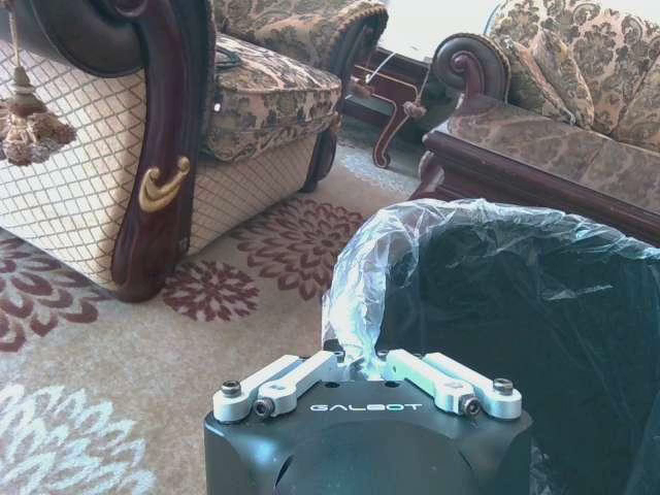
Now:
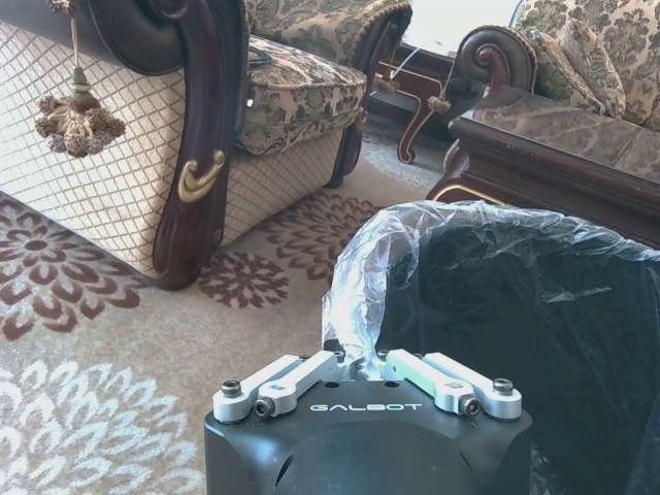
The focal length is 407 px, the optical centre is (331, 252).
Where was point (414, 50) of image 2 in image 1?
[389, 54]
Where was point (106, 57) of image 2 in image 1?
[55, 56]
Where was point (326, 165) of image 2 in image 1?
[299, 170]
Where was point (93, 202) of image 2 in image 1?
[45, 210]
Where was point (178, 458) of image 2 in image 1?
[134, 490]
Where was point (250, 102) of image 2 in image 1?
[217, 107]
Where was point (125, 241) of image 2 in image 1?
[80, 252]
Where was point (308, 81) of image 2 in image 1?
[280, 86]
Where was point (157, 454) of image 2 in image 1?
[110, 487]
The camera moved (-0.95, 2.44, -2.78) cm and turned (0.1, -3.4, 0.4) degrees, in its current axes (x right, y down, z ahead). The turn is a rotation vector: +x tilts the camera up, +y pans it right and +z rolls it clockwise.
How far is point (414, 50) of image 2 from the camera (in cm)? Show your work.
Match in image 1: (389, 54)
Lens distortion: small
Without the rotation = (389, 54) rotated by (-0.1, 3.4, -0.4) degrees = (412, 52)
Shift in x = 412 − 414 = -2 px, too small to triangulate
Depth ≈ 172.8 cm
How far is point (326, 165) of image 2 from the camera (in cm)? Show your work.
Match in image 1: (299, 170)
Lens distortion: small
Without the rotation = (299, 170) rotated by (-0.1, 3.4, -0.4) degrees = (323, 171)
Shift in y = 171 − 165 = 6 px, too small to triangulate
Depth ≈ 133.9 cm
